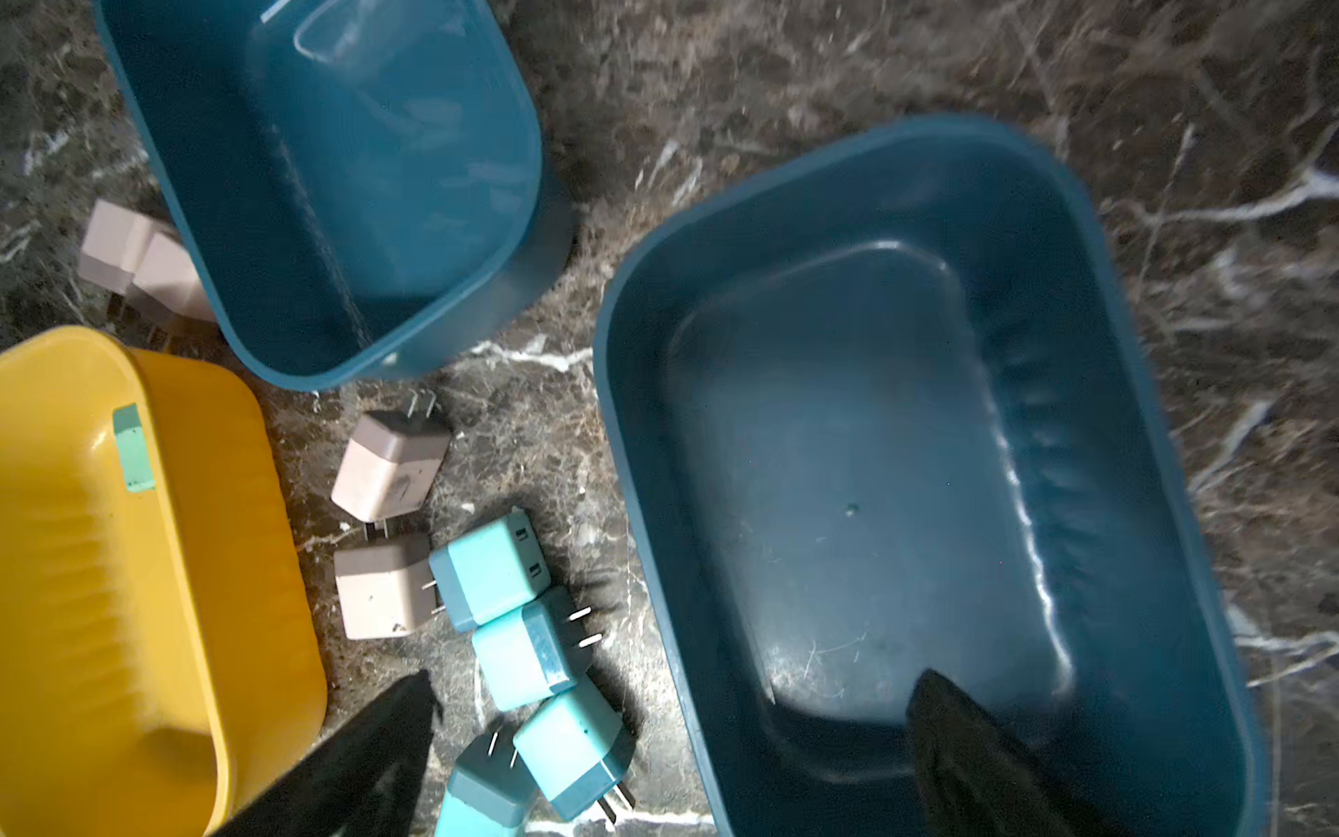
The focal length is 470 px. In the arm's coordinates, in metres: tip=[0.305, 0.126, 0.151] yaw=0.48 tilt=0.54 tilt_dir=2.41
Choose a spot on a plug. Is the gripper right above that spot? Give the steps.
Plug: pixel (574, 742)
Spot straight below the gripper: (722, 552)
Gap right in the image ≈ -0.067 m
Gap up in the image ≈ -0.081 m
Image right, in the arm's axes = (cos(yaw), sin(yaw)) = (cos(0.48), sin(0.48)) = (0.887, 0.462)
Image up, in the arm's axes = (-sin(yaw), cos(yaw)) = (-0.462, 0.887)
Move = gap right × image right + gap up × image up = -0.067 × (0.887, 0.462) + (-0.081) × (-0.462, 0.887) = (-0.022, -0.103) m
New position = tip + move = (0.305, 0.126) + (-0.022, -0.103) = (0.283, 0.023) m
Distance to move = √((-0.022)² + (-0.103)²) = 0.105 m
Lined up (within 0.02 m)? 0.105 ≥ 0.02, so no
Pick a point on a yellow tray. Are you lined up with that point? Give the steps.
Yellow tray: pixel (164, 678)
Spot straight below the gripper: (722, 552)
Gap right in the image ≈ -0.356 m
Gap up in the image ≈ -0.094 m
Image right, in the arm's axes = (cos(yaw), sin(yaw)) = (cos(0.48), sin(0.48)) = (0.887, 0.462)
Image up, in the arm's axes = (-sin(yaw), cos(yaw)) = (-0.462, 0.887)
Move = gap right × image right + gap up × image up = -0.356 × (0.887, 0.462) + (-0.094) × (-0.462, 0.887) = (-0.272, -0.248) m
New position = tip + move = (0.305, 0.126) + (-0.272, -0.248) = (0.033, -0.122) m
Distance to move = √((-0.272)² + (-0.248)²) = 0.368 m
Lined up (within 0.02 m)? 0.368 ≥ 0.02, so no
